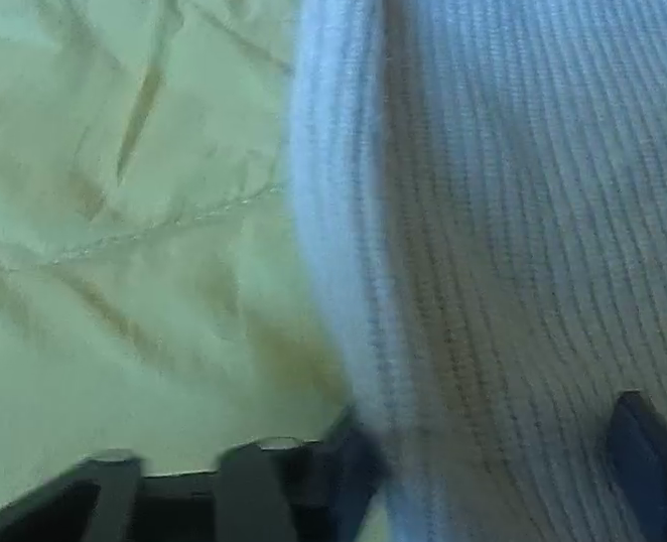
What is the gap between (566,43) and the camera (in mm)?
223

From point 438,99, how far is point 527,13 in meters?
0.058

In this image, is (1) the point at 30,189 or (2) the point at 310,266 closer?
(2) the point at 310,266

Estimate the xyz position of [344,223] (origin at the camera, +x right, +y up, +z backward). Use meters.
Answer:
(0.002, 0.010, -0.157)

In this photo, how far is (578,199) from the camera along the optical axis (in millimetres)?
189

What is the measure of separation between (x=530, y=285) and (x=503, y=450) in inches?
1.68

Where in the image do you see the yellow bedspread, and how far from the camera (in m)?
[6,41], 0.219 m

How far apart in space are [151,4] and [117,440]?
0.142 meters

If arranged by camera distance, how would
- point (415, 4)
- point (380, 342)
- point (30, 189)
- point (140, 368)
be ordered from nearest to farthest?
point (380, 342), point (140, 368), point (30, 189), point (415, 4)

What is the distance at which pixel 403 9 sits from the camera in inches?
8.82

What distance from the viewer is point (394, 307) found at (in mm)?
149

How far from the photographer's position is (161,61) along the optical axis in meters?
0.217

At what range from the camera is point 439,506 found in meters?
0.131

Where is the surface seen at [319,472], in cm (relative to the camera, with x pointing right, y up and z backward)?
(-0.2, -2.7, -10.0)

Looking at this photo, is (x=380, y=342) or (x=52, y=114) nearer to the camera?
(x=380, y=342)

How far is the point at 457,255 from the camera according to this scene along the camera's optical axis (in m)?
0.176

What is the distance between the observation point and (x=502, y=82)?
0.694 feet

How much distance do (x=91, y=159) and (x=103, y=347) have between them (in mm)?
56
